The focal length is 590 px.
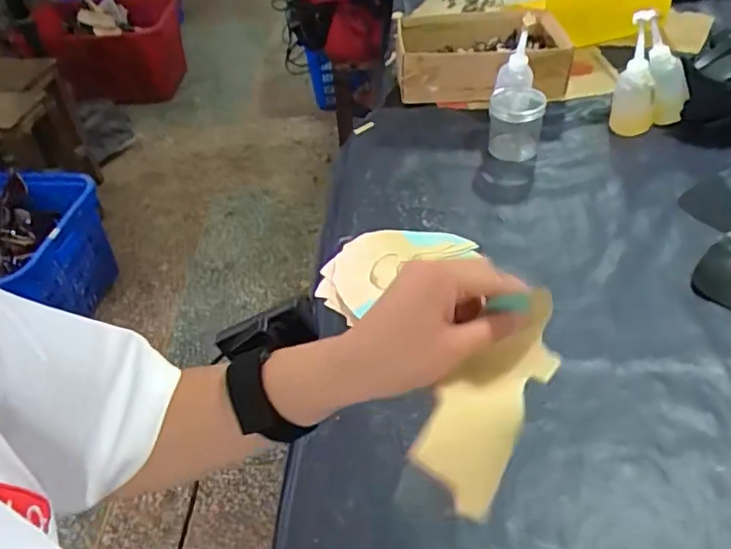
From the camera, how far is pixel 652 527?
1.740 feet

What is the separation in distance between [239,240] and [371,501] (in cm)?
158.7

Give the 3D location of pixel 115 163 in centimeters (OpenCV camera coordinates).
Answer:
(-95.7, -42.6, 225.8)

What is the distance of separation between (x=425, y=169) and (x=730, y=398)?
0.536 meters

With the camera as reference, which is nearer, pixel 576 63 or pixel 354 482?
pixel 354 482

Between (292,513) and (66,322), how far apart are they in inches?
12.06

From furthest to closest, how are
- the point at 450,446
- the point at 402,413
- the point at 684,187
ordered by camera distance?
the point at 684,187 > the point at 402,413 > the point at 450,446

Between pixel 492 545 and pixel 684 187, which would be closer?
pixel 492 545

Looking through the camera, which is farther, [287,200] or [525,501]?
[287,200]

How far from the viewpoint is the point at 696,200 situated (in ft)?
2.706

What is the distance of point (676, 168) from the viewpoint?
908mm

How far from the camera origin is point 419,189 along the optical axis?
0.917 metres

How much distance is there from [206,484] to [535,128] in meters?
1.053

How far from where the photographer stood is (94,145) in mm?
2288

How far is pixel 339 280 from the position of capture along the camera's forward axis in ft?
2.436

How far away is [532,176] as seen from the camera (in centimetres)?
91.6

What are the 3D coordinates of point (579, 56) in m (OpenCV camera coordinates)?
(0.415, -0.423, 1.144)

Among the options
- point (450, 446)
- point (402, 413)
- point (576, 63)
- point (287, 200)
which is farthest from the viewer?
point (287, 200)

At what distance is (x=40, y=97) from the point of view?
1.879m

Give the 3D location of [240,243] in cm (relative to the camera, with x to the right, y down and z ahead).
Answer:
(-43.2, -10.6, 204.1)

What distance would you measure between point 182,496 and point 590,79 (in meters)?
1.250

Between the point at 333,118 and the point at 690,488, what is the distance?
2141 millimetres

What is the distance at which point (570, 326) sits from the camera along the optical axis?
0.702 metres
